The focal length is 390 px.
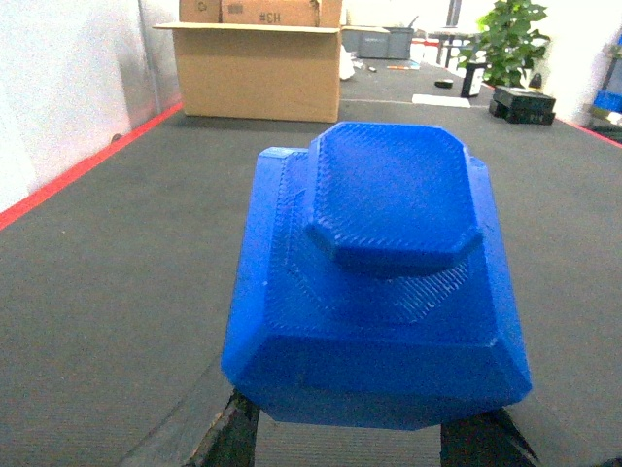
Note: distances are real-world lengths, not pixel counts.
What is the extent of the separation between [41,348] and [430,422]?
424mm

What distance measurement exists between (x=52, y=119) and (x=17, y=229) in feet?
0.923

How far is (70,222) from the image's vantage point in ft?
1.974

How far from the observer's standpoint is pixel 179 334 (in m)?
0.406

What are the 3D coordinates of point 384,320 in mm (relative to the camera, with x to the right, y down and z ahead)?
(10, 12, 63)

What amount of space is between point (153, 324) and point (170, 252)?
0.473 ft

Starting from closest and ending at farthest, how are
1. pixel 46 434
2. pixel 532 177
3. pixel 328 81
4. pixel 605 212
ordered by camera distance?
pixel 46 434 < pixel 605 212 < pixel 532 177 < pixel 328 81

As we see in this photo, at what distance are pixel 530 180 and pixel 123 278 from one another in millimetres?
783

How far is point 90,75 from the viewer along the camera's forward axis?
0.860 m

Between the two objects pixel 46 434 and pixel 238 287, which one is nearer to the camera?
pixel 238 287

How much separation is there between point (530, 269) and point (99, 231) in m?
0.615

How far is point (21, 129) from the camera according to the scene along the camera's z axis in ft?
2.212

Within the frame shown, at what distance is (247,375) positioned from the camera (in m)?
0.068

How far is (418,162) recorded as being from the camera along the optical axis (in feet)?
0.222

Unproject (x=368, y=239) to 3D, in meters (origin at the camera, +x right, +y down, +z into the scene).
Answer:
(0.008, -0.001, 0.060)

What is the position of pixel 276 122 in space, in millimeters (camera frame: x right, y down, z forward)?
(-125, -357, 1152)

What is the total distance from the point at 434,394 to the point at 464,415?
1.3 cm

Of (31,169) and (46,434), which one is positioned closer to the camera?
(46,434)

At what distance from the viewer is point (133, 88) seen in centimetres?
104.3

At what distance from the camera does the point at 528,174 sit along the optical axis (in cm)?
85.1

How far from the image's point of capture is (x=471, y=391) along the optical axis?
0.068 m

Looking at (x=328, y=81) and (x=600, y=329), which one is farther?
(x=328, y=81)

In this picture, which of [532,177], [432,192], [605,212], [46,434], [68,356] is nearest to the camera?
[432,192]
